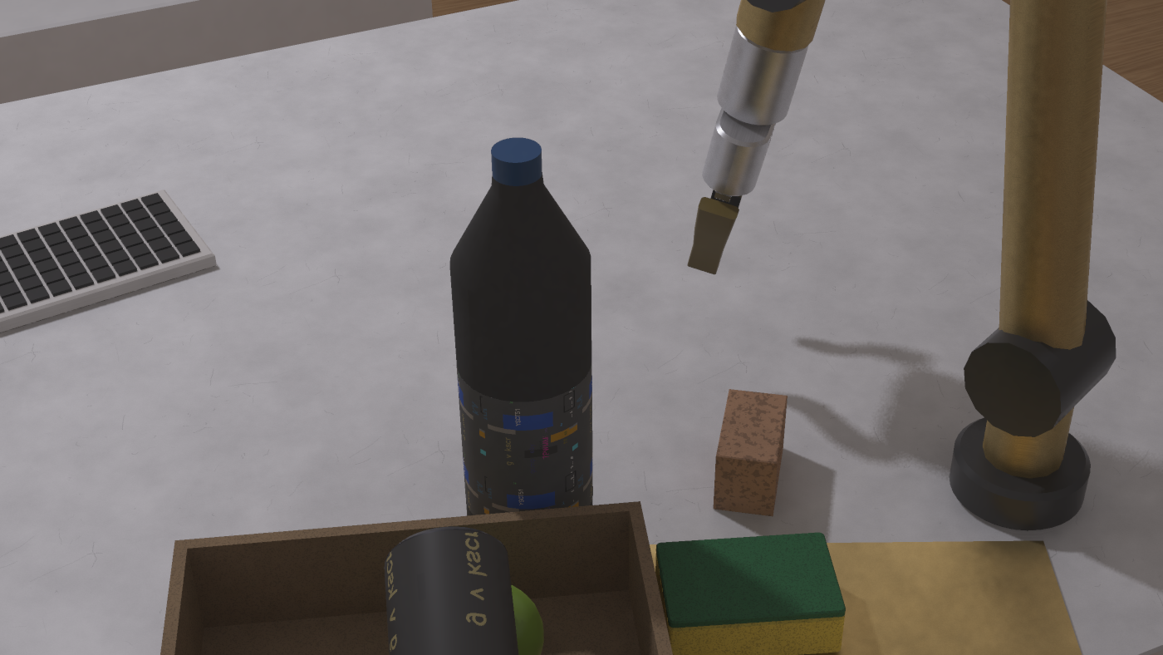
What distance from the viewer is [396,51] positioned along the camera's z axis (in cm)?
176.6

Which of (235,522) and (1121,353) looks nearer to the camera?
(235,522)

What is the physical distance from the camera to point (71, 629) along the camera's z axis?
3.546 ft

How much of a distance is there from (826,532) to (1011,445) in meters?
0.142

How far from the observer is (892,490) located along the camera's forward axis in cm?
118.4

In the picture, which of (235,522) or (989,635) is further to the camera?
(235,522)

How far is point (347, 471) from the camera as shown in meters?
1.207

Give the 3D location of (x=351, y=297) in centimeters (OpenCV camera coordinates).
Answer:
(-19.6, -2.6, 139.0)

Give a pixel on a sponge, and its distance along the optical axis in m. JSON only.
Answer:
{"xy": [751, 595], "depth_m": 1.042}

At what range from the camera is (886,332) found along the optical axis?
1.340 metres

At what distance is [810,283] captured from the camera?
140.0 cm

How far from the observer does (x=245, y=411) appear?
1.266 metres

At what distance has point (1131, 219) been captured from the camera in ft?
4.848

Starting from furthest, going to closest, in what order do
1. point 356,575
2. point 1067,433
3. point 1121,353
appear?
point 1121,353, point 1067,433, point 356,575

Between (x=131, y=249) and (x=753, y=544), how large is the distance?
0.648 meters

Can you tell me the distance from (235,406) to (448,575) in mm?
403

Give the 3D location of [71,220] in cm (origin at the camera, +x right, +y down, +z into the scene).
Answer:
(-45.9, -9.6, 146.1)

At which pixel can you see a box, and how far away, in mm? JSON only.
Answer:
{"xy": [749, 452], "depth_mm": 1142}

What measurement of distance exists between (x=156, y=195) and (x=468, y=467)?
562mm
